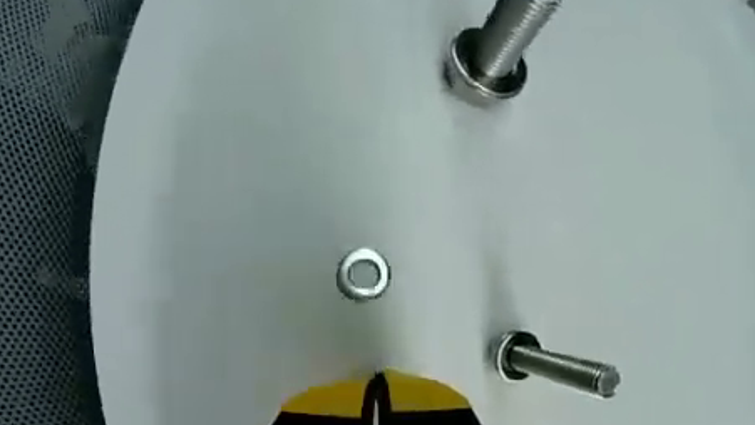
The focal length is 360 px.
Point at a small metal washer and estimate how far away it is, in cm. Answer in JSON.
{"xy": [359, 293], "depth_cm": 12.9}
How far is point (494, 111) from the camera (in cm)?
15.2
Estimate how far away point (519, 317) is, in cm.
13.6
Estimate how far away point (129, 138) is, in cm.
12.9
